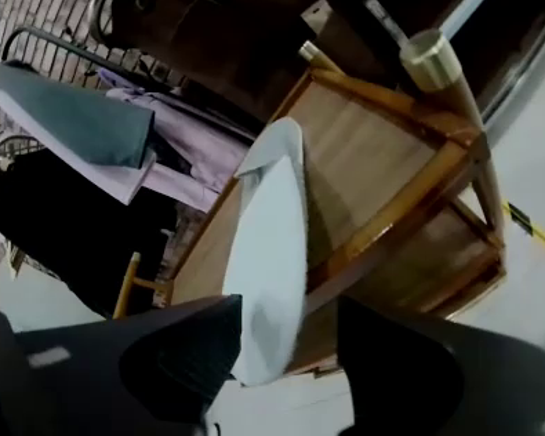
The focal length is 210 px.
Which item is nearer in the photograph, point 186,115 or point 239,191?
point 239,191

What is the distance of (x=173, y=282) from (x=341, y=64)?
677mm

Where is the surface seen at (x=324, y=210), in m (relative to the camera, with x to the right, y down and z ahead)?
(0.037, -0.005, 0.143)

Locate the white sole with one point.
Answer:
(269, 242)

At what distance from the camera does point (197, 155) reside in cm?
45.8

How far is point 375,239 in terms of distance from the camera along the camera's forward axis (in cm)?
8.7

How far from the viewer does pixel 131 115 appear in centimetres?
31.3

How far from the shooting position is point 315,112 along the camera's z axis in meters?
0.216

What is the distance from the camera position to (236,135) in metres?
0.488

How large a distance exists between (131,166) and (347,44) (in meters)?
0.458

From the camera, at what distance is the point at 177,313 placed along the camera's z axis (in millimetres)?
65

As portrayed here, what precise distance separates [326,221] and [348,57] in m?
0.348

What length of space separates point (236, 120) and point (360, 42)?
0.351m

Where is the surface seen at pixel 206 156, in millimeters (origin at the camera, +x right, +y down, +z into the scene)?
(-151, -136, 449)

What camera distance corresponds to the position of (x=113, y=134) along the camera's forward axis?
307mm

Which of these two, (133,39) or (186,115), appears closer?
(133,39)

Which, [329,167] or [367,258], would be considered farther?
[329,167]

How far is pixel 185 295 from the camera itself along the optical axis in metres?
0.429
